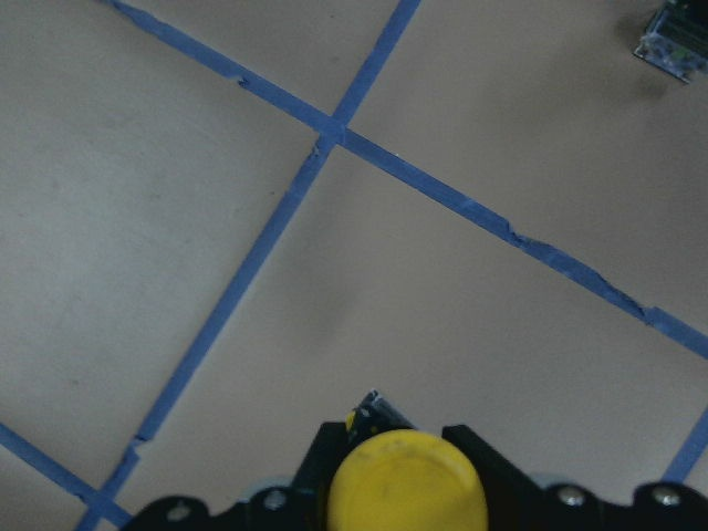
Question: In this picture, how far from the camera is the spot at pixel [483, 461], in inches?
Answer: 5.1 inches

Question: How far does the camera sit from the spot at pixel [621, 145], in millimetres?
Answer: 234 millimetres

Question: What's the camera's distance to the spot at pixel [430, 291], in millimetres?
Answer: 234 millimetres

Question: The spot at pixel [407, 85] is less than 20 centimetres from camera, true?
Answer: no

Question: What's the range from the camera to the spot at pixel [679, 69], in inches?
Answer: 9.3 inches

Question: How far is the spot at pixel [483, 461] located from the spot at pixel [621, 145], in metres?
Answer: 0.172 metres

